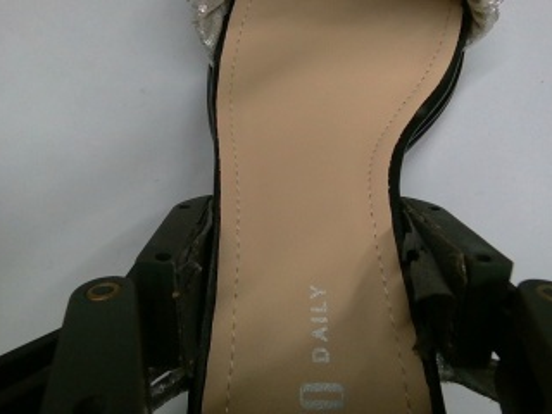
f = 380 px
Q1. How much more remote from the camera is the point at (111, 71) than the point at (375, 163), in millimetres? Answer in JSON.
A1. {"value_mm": 42}

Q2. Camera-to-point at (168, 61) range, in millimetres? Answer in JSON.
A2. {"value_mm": 137}

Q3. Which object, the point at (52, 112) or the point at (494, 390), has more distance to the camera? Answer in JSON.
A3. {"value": "point at (52, 112)"}

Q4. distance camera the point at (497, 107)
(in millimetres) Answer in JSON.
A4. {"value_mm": 141}

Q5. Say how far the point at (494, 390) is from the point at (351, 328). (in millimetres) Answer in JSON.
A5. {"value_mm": 28}

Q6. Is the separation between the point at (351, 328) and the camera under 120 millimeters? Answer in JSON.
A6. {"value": true}

